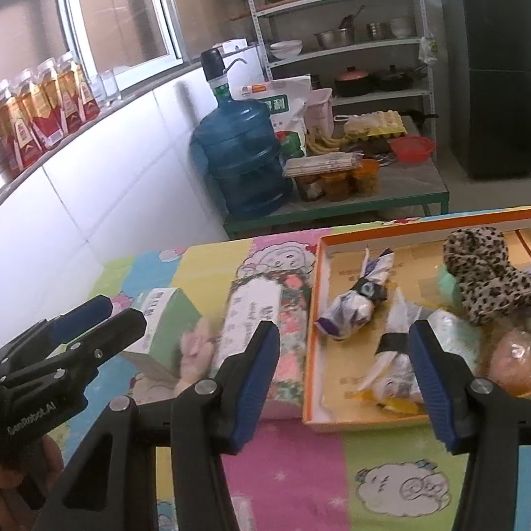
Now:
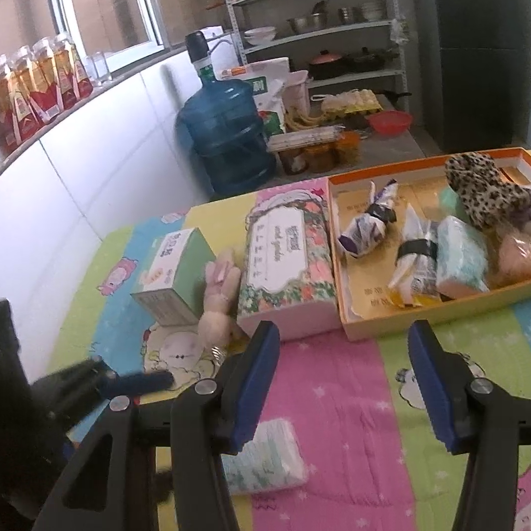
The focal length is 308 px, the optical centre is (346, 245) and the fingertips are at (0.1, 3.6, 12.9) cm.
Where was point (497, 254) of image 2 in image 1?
[489, 356]
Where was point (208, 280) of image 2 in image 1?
[183, 351]
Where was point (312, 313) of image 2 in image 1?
[276, 407]
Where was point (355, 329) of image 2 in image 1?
[319, 427]
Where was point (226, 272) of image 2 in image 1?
[199, 346]
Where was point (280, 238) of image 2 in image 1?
[253, 319]
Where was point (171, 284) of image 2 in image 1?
[148, 350]
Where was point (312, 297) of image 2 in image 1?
[273, 397]
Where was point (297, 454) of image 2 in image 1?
[252, 530]
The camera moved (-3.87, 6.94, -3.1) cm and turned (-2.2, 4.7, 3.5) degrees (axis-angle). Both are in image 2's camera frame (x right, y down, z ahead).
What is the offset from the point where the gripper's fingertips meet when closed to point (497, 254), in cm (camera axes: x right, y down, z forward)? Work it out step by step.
In image 1: (489, 356)
Lens distortion: too large to triangulate
Depth by eye ≈ 27.0 cm
Right of the camera ≈ 14.5 cm
Down from the camera ≈ 0.8 cm
From the fingertips = (right, down, depth) − fingertips = (14.5, 0.8, 27.0) − (0.1, 3.6, 12.9) = (14.4, -2.8, 14.1) cm
Would the fingertips close on that exact spot? no
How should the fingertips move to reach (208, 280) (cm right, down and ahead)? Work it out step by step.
In image 1: (183, 351)
Lens distortion: too large to triangulate
Depth by eye ≈ 27.7 cm
Right of the camera ≈ -13.4 cm
Down from the camera ≈ 3.4 cm
From the fingertips = (right, down, depth) − fingertips = (-13.4, 3.4, 27.7) − (0.1, 3.6, 12.9) = (-13.5, -0.2, 14.8) cm
Would the fingertips close on that exact spot? no
